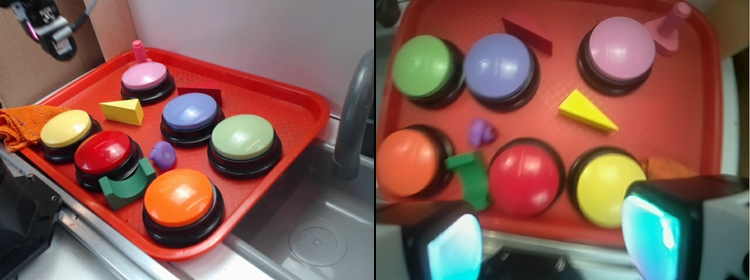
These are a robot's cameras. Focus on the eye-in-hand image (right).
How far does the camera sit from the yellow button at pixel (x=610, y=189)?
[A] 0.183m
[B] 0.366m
A

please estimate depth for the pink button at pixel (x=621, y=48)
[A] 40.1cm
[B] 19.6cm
B

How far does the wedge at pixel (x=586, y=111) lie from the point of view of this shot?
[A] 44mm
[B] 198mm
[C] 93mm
B

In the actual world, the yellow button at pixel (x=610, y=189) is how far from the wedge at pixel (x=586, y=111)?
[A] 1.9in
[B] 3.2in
B

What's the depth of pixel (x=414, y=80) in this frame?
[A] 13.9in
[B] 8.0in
B

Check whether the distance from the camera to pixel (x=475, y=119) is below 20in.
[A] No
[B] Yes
B

